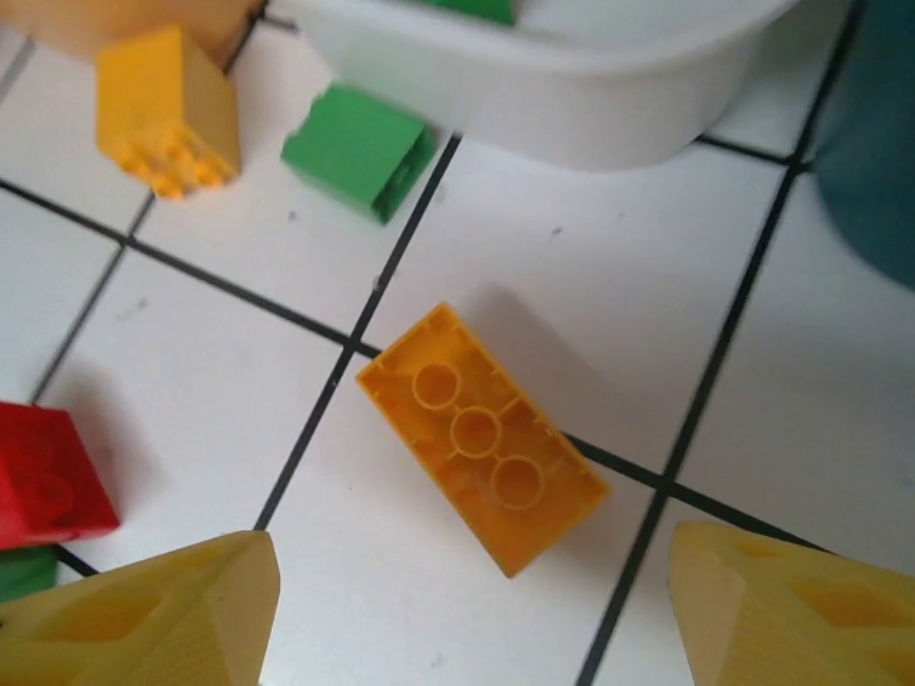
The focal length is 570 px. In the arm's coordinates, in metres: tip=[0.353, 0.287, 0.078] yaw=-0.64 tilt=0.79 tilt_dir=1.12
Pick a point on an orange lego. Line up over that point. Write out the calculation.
Orange lego: at (483, 436)
Where the gripper would land: (502, 548)
Gap right in the image ≈ -0.004 m
Gap up in the image ≈ 0.026 m
Image right, in the arm's axes = (cos(yaw), sin(yaw)) = (cos(-0.64), sin(-0.64)) = (0.802, -0.597)
Image up, in the arm's axes = (-sin(yaw), cos(yaw)) = (0.597, 0.802)
Move = gap right * image right + gap up * image up = -0.004 * (0.802, -0.597) + 0.026 * (0.597, 0.802) = (0.012, 0.023) m
Goal = tip + move = (0.353, 0.287) + (0.012, 0.023) = (0.365, 0.310) m
Length of the move = sqrt(0.012^2 + 0.023^2) = 0.026 m
Lined up already (within 0.02 m)? 0.026 >= 0.02, so no
